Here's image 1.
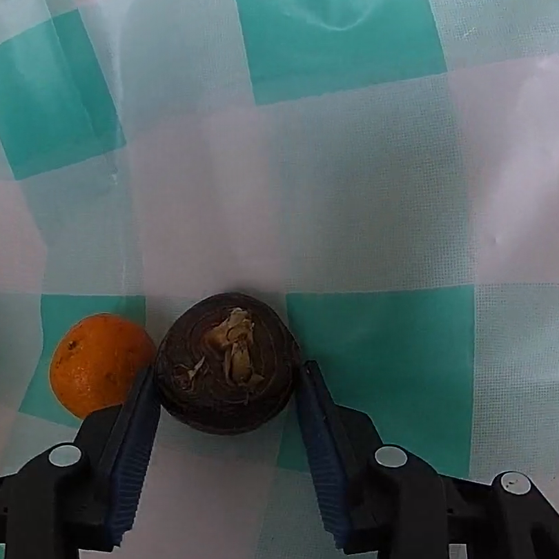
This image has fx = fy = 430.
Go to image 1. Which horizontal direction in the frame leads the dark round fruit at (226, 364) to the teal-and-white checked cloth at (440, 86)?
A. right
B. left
A. right
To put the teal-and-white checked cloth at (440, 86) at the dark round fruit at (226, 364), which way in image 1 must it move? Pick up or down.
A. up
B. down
B. down
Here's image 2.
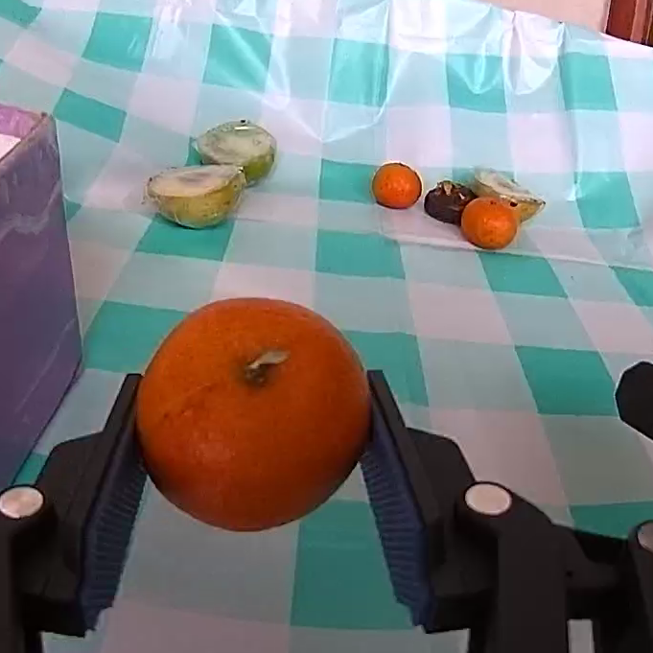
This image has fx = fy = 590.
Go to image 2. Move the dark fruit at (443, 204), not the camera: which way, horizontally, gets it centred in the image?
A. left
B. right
A. left
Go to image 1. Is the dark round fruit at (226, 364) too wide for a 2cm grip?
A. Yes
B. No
A. Yes
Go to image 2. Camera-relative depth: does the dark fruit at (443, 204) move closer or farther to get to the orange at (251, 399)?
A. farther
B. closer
B. closer
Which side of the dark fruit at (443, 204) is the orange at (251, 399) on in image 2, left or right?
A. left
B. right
A. left
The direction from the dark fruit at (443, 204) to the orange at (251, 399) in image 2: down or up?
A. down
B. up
A. down
